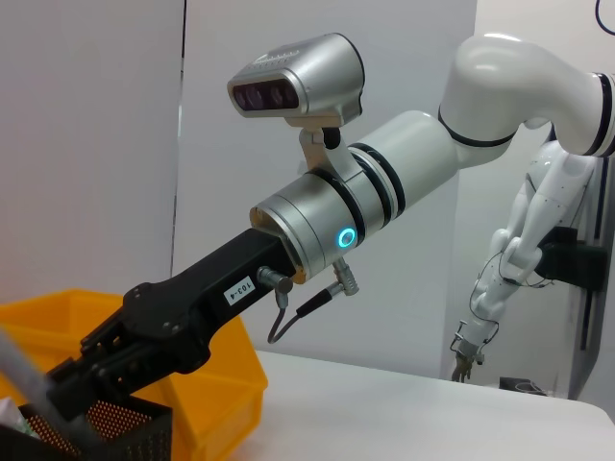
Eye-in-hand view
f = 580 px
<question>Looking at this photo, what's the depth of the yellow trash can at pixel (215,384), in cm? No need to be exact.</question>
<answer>54</answer>
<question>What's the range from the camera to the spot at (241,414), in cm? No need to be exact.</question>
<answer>49</answer>
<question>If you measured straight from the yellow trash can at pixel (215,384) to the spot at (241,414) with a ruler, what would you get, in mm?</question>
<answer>58</answer>
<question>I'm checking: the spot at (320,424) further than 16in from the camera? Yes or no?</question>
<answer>Yes.</answer>
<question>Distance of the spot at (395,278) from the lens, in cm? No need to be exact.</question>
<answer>80</answer>
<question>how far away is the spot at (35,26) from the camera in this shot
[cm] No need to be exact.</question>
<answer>57</answer>
